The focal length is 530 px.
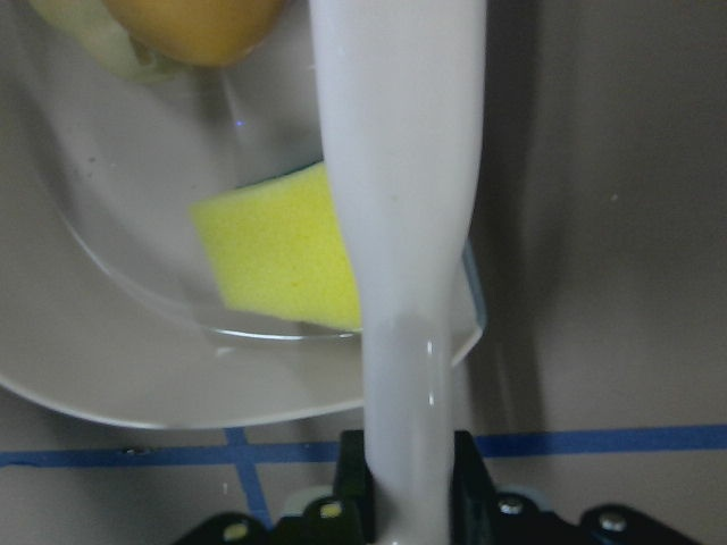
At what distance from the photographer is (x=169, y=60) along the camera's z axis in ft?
0.580

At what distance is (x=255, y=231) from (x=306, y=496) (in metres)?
0.123

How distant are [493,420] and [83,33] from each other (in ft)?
0.659

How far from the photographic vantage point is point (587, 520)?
0.349ft

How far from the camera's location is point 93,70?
18.8 centimetres

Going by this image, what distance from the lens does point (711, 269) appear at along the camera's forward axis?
16.2cm

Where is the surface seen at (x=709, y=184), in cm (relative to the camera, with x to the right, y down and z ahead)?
(10.2, -2.7, 15.5)

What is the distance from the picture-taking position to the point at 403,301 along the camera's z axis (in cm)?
13.0

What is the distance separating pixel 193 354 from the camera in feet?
0.670

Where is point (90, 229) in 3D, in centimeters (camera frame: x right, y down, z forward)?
(-11.0, -1.8, 21.1)

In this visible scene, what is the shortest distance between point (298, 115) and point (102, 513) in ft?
0.746

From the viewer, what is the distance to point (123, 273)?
21.3 centimetres

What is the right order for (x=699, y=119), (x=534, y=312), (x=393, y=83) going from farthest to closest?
1. (x=534, y=312)
2. (x=699, y=119)
3. (x=393, y=83)

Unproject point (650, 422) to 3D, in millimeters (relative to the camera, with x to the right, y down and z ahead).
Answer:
(99, 52, 182)

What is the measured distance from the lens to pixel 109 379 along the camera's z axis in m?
0.187

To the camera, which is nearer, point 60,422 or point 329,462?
point 329,462

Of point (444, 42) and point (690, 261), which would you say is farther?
point (690, 261)

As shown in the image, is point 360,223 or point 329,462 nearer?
point 360,223

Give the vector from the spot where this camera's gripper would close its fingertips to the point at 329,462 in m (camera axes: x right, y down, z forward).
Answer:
(-0.027, 0.021, 0.061)

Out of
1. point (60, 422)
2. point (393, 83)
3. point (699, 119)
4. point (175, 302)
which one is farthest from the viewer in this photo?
point (60, 422)

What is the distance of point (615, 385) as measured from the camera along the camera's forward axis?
0.181 m

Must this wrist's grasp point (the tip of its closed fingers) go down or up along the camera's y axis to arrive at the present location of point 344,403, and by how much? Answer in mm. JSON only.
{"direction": "up", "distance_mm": 19}

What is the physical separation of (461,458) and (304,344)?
0.265 feet

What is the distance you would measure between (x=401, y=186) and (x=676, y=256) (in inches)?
3.83

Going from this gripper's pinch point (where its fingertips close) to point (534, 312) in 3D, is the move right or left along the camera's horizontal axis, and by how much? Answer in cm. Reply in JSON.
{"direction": "right", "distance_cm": 4.6}

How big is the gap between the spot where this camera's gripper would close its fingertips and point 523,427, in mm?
58

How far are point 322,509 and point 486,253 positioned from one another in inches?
3.95
